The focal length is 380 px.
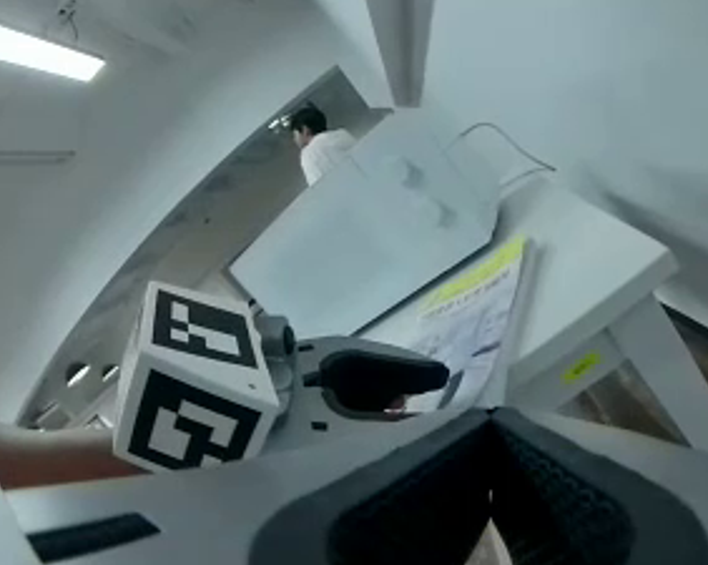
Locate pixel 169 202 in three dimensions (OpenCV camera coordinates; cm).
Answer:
(-186.6, -73.9, 384.1)

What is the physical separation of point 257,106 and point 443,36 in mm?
2669

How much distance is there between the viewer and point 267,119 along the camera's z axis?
11.392ft

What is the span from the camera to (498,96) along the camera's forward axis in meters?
1.135

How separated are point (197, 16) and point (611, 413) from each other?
428.8 cm

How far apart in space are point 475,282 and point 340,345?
0.751ft

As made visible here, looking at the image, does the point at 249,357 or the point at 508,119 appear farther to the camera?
the point at 508,119

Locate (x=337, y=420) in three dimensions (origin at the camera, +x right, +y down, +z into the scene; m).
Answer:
(-0.011, 0.078, 0.220)

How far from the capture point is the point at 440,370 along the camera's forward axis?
0.287 meters

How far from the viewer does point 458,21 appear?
3.114 ft

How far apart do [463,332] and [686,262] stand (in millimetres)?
746

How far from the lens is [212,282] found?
740.2 centimetres

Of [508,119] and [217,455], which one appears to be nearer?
[217,455]

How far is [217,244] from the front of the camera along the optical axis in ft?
23.308

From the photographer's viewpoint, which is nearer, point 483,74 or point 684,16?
point 684,16

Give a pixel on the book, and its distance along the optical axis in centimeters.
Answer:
(478, 300), 40.7 centimeters

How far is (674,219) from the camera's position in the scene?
24.27 inches

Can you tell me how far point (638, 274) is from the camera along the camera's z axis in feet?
0.789
